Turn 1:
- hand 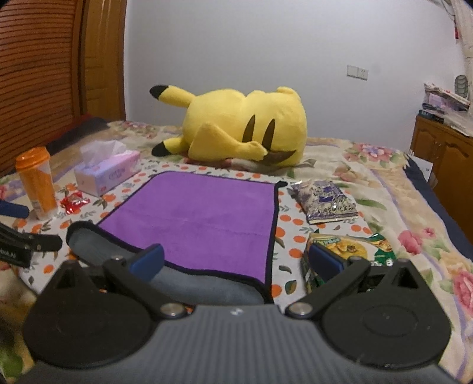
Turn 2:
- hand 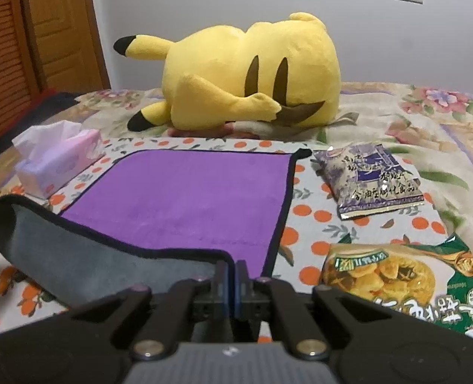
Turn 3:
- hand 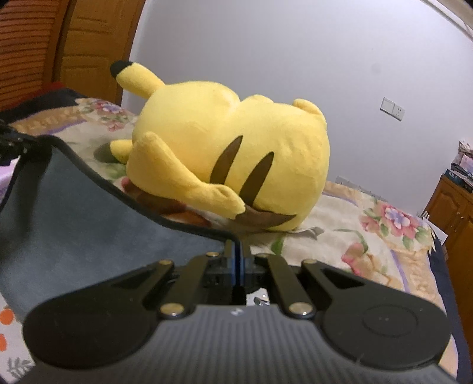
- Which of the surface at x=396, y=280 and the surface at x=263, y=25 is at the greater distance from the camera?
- the surface at x=263, y=25
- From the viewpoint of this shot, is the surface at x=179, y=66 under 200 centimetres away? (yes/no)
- yes
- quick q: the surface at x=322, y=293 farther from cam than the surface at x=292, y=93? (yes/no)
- no
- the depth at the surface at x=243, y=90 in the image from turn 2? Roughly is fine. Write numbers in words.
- fifty-one centimetres
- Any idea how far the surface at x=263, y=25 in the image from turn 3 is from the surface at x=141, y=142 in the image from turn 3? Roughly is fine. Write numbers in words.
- one hundred thirty-three centimetres
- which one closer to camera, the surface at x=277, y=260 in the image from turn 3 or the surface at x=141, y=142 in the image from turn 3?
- the surface at x=277, y=260 in the image from turn 3
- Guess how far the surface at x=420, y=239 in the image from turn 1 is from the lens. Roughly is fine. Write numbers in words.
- thirty-six centimetres
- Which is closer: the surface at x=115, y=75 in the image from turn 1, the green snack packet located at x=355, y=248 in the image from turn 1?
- the green snack packet located at x=355, y=248 in the image from turn 1
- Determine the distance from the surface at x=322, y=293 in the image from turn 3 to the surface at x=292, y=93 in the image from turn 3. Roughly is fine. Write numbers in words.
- one hundred thirty-six centimetres
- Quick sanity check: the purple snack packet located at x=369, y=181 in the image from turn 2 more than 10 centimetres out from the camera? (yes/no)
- yes
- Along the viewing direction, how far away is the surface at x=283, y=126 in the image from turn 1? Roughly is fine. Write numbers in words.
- fifty-six centimetres
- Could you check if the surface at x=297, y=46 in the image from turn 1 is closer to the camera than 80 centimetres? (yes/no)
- no
